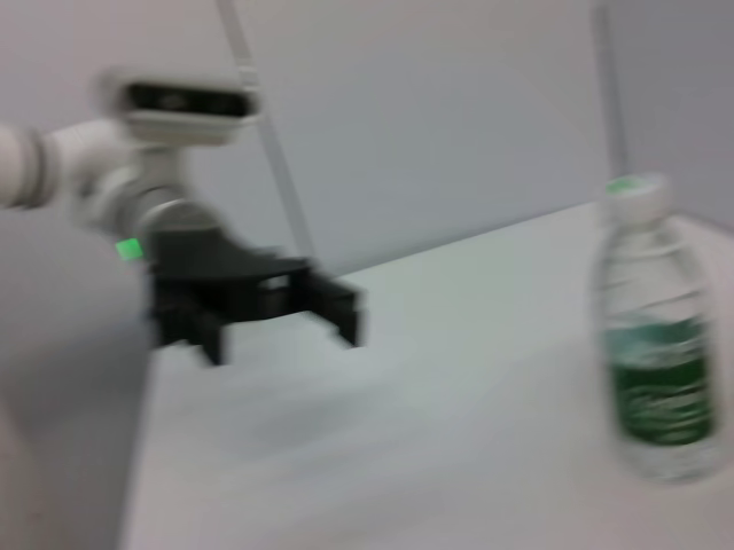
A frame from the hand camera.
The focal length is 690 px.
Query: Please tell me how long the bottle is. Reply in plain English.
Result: Probably 17.8 cm.
